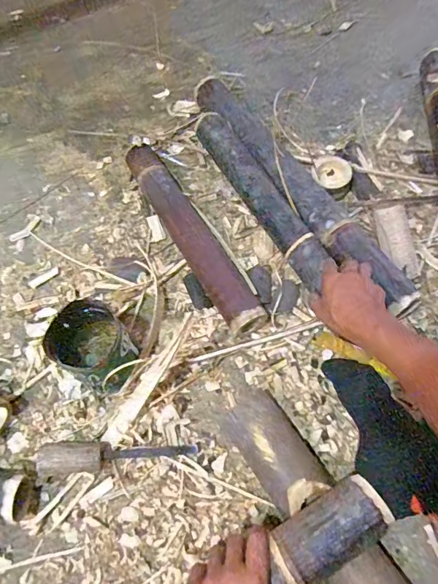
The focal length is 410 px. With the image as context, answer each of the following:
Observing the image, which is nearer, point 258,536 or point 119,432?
point 258,536

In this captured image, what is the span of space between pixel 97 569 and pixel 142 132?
2.463 ft

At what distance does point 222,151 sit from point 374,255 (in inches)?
12.60

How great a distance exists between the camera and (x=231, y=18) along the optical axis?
0.96 m

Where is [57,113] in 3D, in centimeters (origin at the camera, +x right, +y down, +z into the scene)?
(-33.2, -36.7, 84.7)

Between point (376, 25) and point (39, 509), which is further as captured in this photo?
point (376, 25)

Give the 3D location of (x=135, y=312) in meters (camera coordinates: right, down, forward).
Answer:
(-0.136, 0.034, 0.670)

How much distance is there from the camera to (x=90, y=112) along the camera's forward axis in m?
0.85

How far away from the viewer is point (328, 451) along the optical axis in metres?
0.57

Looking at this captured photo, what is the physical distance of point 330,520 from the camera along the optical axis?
46.7 cm

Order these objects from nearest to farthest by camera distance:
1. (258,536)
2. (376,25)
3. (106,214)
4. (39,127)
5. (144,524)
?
(258,536) → (144,524) → (106,214) → (39,127) → (376,25)

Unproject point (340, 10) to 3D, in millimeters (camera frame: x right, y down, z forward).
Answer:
(282, -653, 956)

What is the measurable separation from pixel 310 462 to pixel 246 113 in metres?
0.60

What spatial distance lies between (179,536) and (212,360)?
0.24 m

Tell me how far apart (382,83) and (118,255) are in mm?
657

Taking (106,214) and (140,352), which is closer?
(140,352)

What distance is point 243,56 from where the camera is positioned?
92.4 cm

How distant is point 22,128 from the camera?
829 mm

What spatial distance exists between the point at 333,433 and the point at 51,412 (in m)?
0.41

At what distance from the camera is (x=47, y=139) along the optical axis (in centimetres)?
82.0

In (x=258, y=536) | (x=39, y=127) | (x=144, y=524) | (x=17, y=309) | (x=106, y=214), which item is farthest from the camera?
(x=39, y=127)

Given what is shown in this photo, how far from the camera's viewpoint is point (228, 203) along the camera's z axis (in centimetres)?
76.0

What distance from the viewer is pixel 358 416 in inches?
21.50
